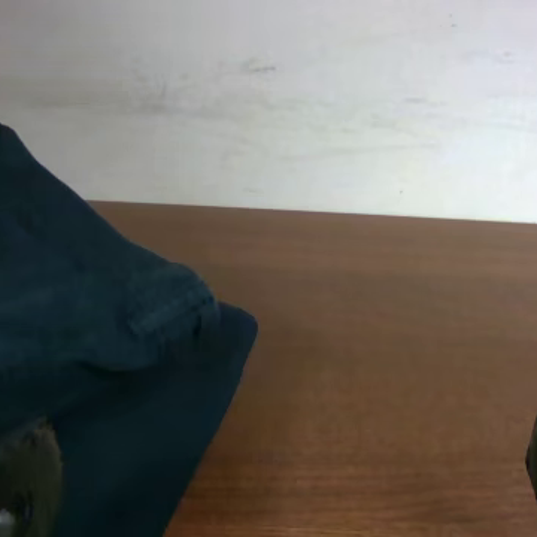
- Find: distance between gripper tips and the navy fabric at pixel (6, 319).
- Around 5.7 in, I'd say.
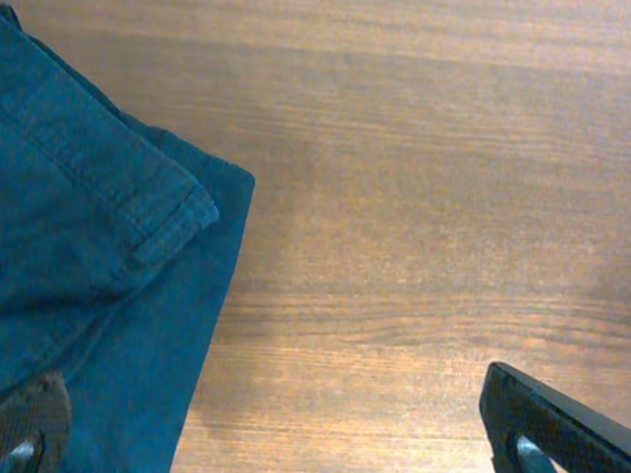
- Find: distance between gripper tips and the blue fabric at pixel (50, 221).
- Around 6.3 in, I'd say.
